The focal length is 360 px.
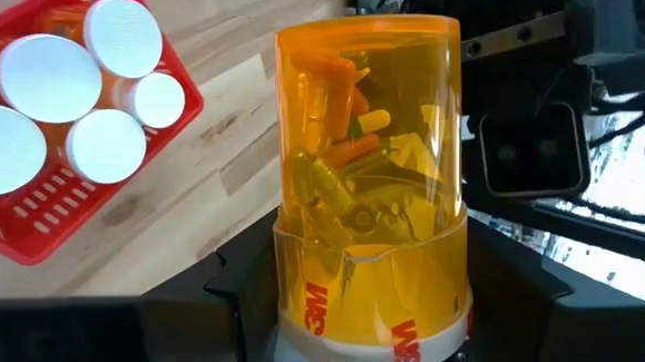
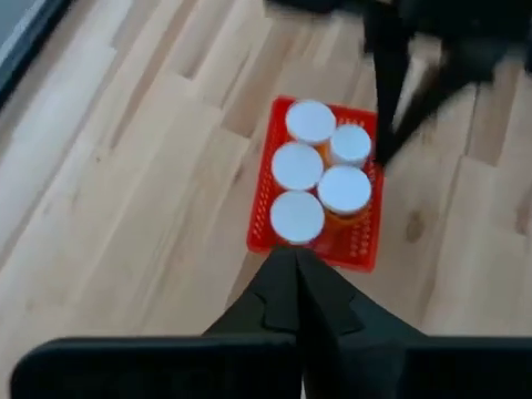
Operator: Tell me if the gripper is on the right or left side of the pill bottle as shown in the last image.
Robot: left
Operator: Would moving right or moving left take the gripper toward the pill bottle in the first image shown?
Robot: left
